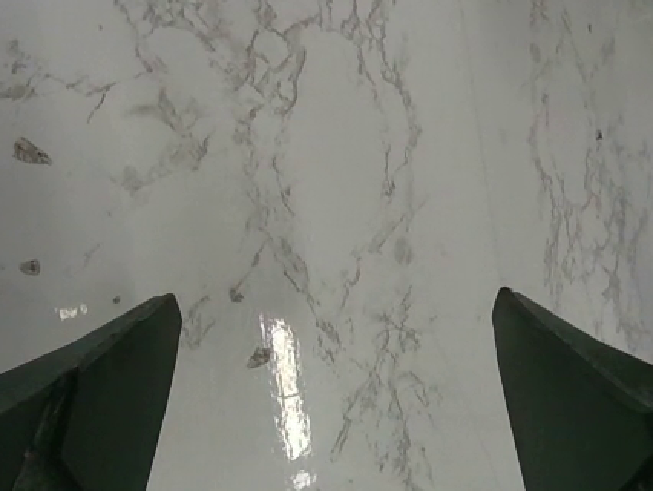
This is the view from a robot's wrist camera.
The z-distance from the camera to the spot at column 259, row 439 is 22.2 centimetres.
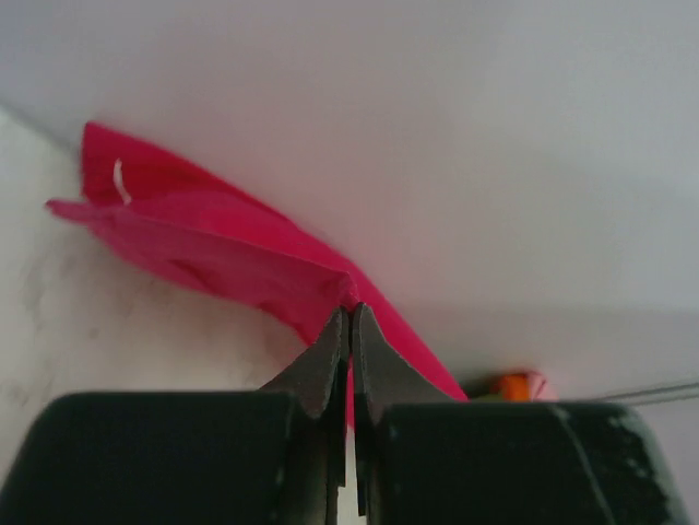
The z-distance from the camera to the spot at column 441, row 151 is 42.9 centimetres.
